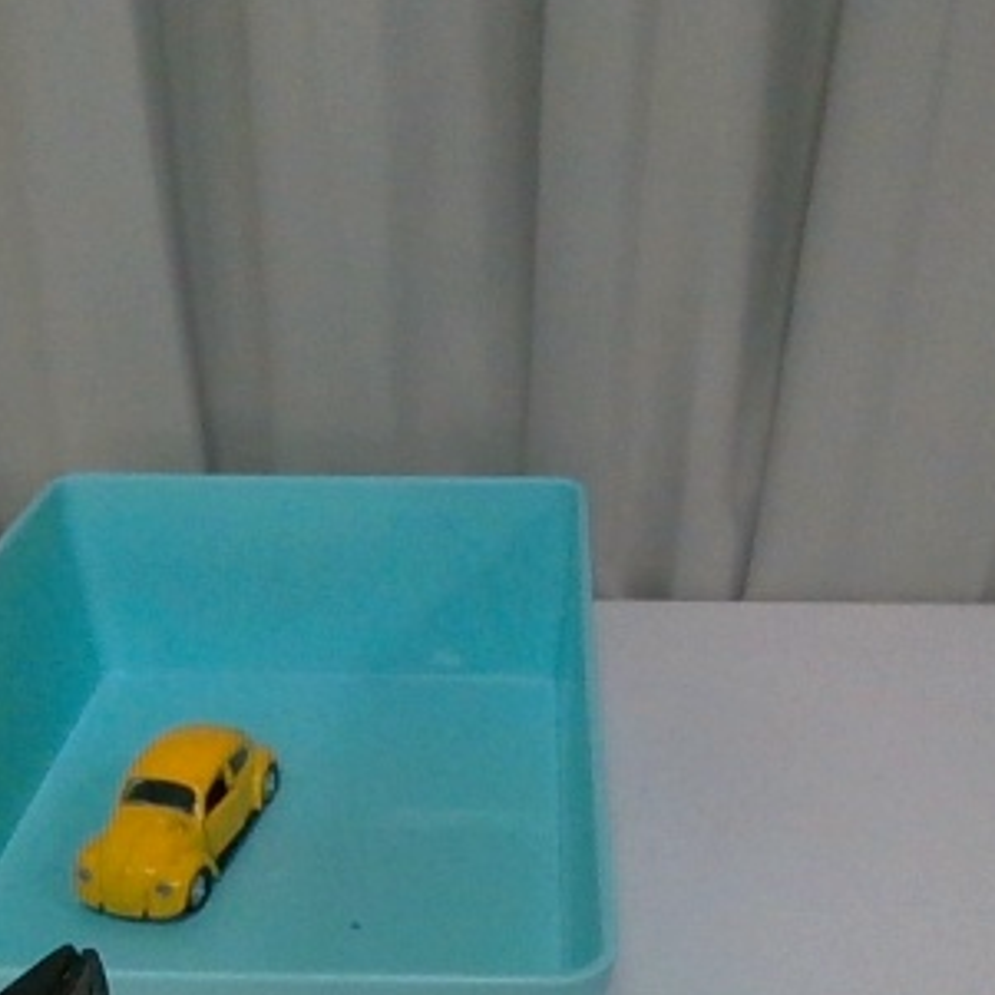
The breadth of the toy @ column 180, row 821 is about 4.3 cm.
Taking its longest dimension, the toy @ column 180, row 821 measures about 8.2 cm.
